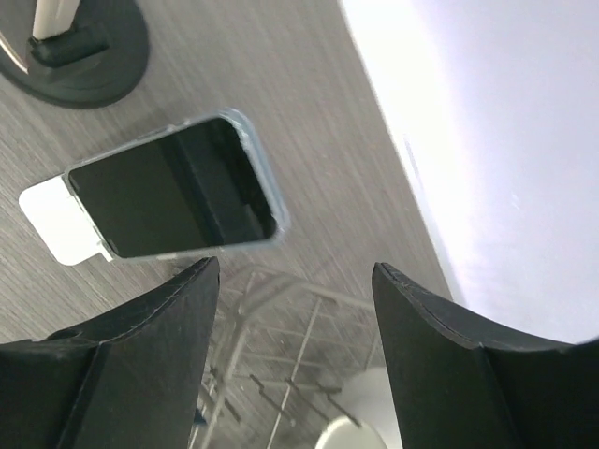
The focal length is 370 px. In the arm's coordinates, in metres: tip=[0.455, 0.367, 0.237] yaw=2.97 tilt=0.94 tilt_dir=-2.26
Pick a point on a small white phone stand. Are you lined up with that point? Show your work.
Small white phone stand: pixel (61, 222)
Spot straight below the gripper: (227, 246)
Error right in the image ~ -0.076 m
Error up in the image ~ 0.006 m
Image right, in the arm's axes = (cos(yaw), sin(yaw)) = (cos(2.97), sin(2.97)) = (-0.985, 0.171)
Image up, in the arm's axes = (-sin(yaw), cos(yaw)) = (-0.171, -0.985)
Move = error right * image right + error up * image up = -0.076 * (-0.985, 0.171) + 0.006 * (-0.171, -0.985) = (0.074, -0.019) m
New position = tip + move = (0.455, 0.367) + (0.074, -0.019) = (0.529, 0.348) m
Length of the move = sqrt(0.074**2 + (-0.019)**2) = 0.076 m
Lined up (within 0.02 m)? 0.076 >= 0.02, so no
